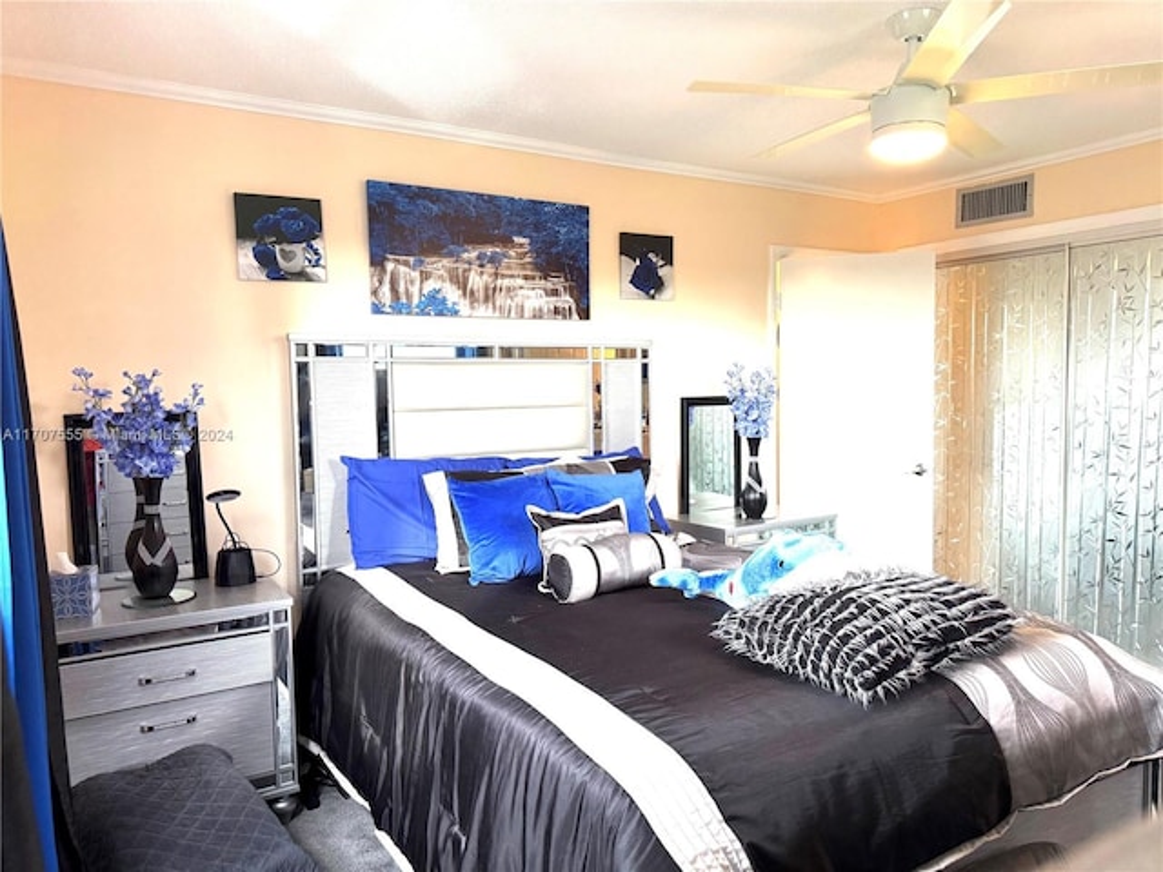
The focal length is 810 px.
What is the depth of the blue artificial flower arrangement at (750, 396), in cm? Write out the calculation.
Opposite edges: (750, 366), (750, 439)
Actual span ≈ 35.7 cm
Apparent span = 439 - 366 = 73 px
Distance = focal length × actual span / apparent span = 810 × 35.7 / 73 = 396.1 cm
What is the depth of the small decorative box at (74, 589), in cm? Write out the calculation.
Opposite edges: (78, 566), (78, 619)
Actual span ≈ 15.7 cm
Apparent span = 619 - 566 = 53 px
Distance = focal length × actual span / apparent span = 810 × 15.7 / 53 = 239.9 cm
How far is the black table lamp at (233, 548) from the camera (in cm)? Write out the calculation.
Opposite edges: (223, 489), (237, 587)
Actual span ≈ 34.0 cm
Apparent span = √((237 - 223)² + (587 - 489)²) = 99 px
Distance = focal length × actual span / apparent span = 810 × 34.0 / 99 = 278.2 cm
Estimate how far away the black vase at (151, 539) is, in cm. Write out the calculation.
Opposite edges: (137, 477), (158, 600)
Actual span ≈ 39.8 cm
Apparent span = √((158 - 137)² + (600 - 477)²) = 125 px
Distance = focal length × actual span / apparent span = 810 × 39.8 / 125 = 257.9 cm
